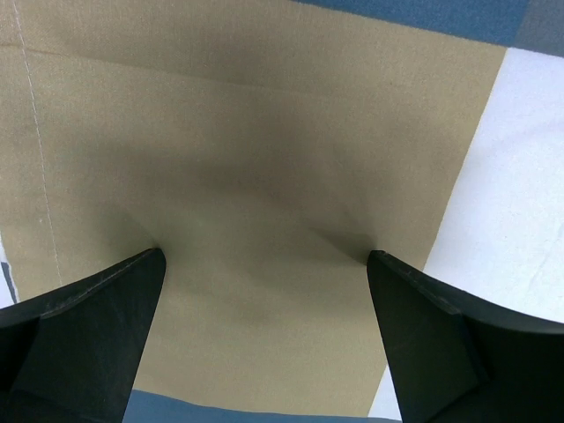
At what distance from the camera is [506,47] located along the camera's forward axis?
0.11 metres

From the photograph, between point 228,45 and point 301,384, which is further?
point 301,384

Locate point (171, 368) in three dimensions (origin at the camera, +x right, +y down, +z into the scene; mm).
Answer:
(-56, 79, 178)

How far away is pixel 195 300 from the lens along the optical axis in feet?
0.51

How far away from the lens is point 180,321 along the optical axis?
0.531 ft

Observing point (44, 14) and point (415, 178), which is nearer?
point (44, 14)

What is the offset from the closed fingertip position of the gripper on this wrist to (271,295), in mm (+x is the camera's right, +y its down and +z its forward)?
(2, 19, 7)

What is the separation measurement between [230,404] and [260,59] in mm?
181

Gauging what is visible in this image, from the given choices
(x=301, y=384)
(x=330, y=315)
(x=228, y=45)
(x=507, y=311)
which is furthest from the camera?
(x=301, y=384)

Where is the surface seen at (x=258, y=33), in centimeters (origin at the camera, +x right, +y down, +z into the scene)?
(-0.6, -5.7, 10.5)

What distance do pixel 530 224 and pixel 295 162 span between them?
10.2cm

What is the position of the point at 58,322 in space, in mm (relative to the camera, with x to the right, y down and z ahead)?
(-51, 24, 78)

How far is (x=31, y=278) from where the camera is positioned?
146 mm

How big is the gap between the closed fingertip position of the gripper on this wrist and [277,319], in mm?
35

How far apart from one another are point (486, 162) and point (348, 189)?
0.169ft

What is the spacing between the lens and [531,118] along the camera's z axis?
12.2 centimetres

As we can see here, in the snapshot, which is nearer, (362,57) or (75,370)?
(75,370)

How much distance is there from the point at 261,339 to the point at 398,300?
0.08 m

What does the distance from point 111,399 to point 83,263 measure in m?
0.06

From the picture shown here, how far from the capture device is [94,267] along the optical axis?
0.14 m

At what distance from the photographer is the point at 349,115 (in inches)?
4.67

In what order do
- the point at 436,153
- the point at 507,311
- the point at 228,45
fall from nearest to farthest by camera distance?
the point at 507,311, the point at 228,45, the point at 436,153

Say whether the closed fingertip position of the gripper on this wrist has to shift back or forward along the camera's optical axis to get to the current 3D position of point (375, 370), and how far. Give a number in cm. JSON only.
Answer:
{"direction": "forward", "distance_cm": 3.4}

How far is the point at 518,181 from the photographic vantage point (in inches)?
5.12

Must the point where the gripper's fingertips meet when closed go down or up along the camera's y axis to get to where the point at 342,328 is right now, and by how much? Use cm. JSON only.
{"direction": "down", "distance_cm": 3.7}

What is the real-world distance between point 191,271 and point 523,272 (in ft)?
0.49

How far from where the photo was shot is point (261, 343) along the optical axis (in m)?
0.17
